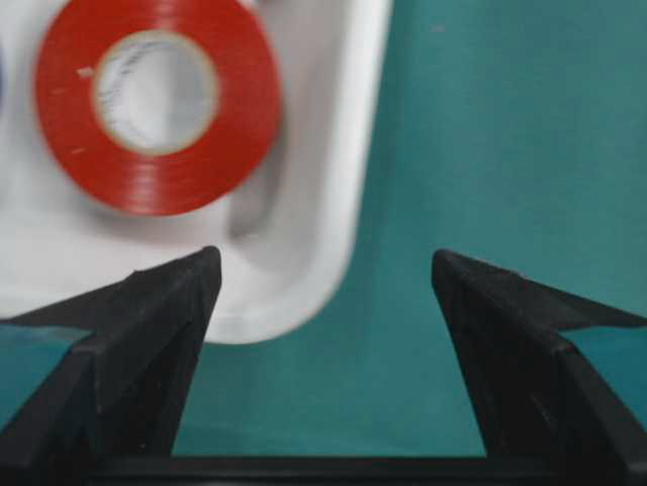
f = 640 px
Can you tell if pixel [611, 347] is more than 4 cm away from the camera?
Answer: Yep
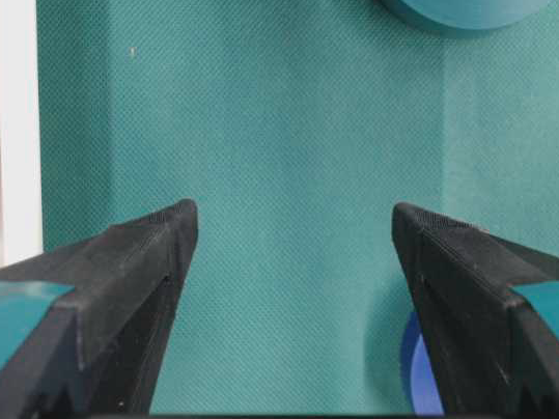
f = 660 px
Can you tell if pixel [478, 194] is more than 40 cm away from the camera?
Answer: Nope
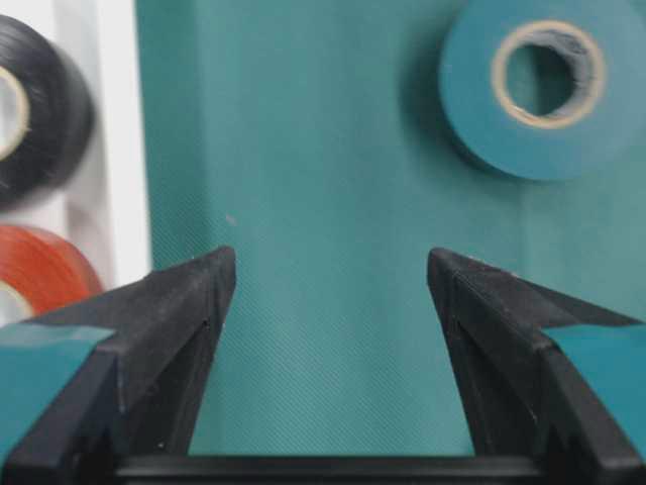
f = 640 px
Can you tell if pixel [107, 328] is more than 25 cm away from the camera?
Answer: Nope
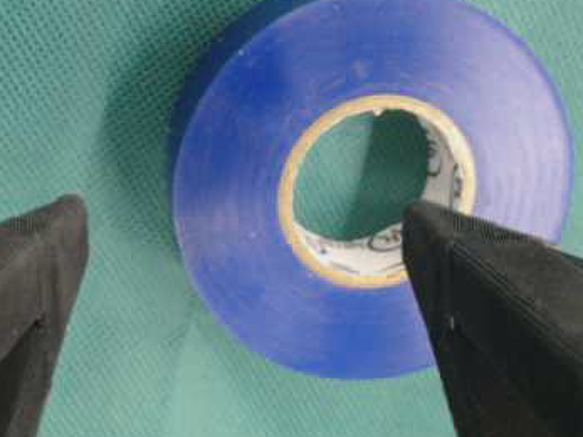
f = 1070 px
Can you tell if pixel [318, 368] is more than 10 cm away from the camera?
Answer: Yep
